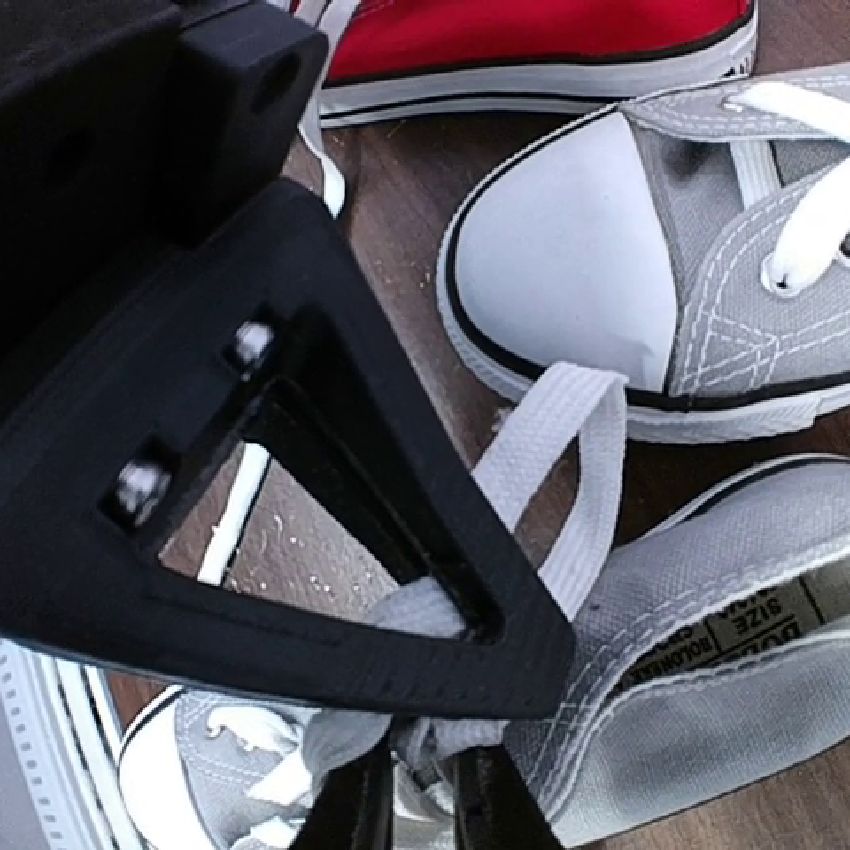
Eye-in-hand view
Q1. Suppose a calibration error shifted a marker from the grey sneaker @ (744, 247) to the red sneaker @ (413, 57). In which direction is the shift, left or right?
A1. left

Q2. A scan reads the image's pixels row by row starting from the top. Which does it reach first, the grey sneaker @ (744, 247) or the red sneaker @ (413, 57)?
A2. the red sneaker

Q3. With pixel x increasing to the right, is the image centre's x minus the grey sneaker @ (744, 247)'s x-coordinate positive or negative?
A3. negative

